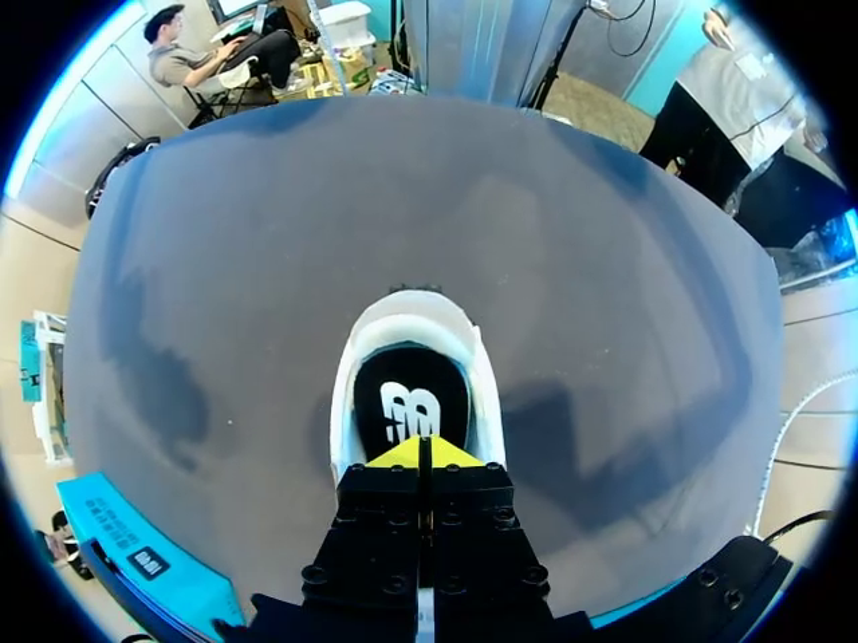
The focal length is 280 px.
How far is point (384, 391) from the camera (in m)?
0.128
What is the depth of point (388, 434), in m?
0.137
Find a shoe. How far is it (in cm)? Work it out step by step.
Position in the image: (416, 375)
Edge pixels: (333, 389), (492, 374)
Span in pixels = √((492 - 333)² + (389 - 374)²) = 160 px
True span ≈ 7.4 cm
Distance from the camera = focal length · true span / span in pixels = 280 · 7.4 / 160 = 12.9 cm
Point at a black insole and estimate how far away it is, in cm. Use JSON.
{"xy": [394, 411], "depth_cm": 13.2}
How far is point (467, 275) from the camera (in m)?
0.230
